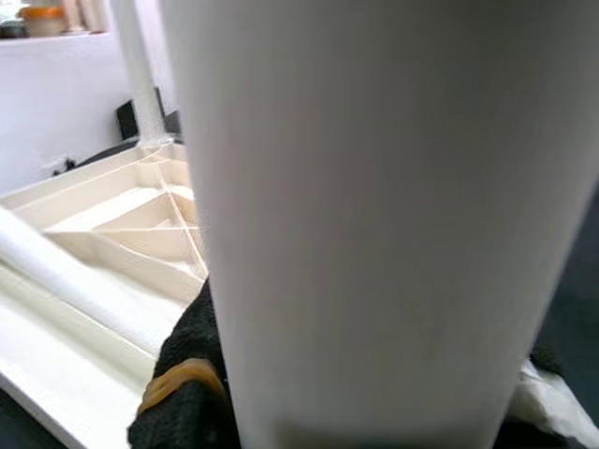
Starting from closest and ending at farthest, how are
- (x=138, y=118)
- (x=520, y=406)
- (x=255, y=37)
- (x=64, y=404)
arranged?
(x=255, y=37) < (x=520, y=406) < (x=64, y=404) < (x=138, y=118)

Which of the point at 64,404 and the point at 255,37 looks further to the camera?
the point at 64,404

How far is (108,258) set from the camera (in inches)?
11.35

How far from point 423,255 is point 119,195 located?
43.4 centimetres

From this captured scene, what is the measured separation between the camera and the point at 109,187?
41.8cm

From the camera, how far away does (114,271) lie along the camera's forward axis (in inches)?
11.17

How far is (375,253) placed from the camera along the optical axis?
0.044m

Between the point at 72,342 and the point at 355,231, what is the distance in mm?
234

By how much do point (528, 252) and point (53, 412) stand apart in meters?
0.223

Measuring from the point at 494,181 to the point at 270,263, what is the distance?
1.11 inches

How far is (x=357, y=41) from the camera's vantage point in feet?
0.118

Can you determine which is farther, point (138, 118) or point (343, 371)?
point (138, 118)

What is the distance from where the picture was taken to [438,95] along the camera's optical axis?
3.7cm

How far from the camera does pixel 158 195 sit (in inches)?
13.70

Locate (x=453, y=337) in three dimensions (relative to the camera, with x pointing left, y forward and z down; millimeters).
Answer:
(-20, 50, 15)

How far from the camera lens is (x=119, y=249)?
284 millimetres

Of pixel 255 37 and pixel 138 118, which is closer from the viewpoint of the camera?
pixel 255 37

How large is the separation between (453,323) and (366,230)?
18mm

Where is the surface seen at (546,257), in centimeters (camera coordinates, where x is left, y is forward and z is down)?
(-3.2, 4.8, 0.5)

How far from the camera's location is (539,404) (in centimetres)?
6.1

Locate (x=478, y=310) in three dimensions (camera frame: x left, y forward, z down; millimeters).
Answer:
(-23, 48, 11)

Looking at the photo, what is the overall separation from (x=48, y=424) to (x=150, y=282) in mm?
103

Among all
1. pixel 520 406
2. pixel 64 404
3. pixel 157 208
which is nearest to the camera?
pixel 520 406
